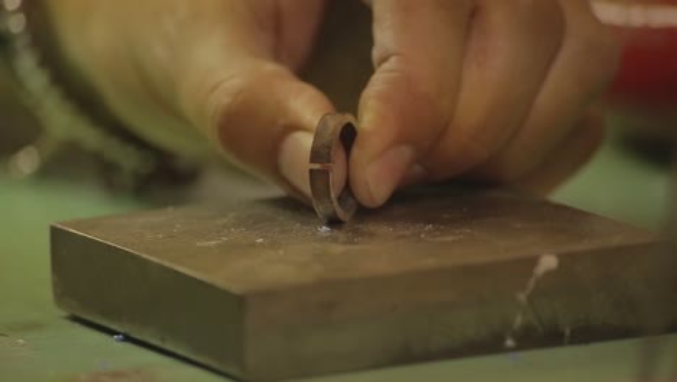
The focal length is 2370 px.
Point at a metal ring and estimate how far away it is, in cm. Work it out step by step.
Location: (326, 168)
Edges: (330, 222), (333, 113)
Size in pixels = √((333 - 330)² + (222 - 113)²) = 109 px
Actual size ≈ 2.1 cm
Depth = focal length × actual size / size in pixels = 2370 × 2.1 / 109 = 45.7 cm
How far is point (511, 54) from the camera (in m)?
0.50
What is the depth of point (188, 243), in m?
0.46
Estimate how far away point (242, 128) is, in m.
0.49
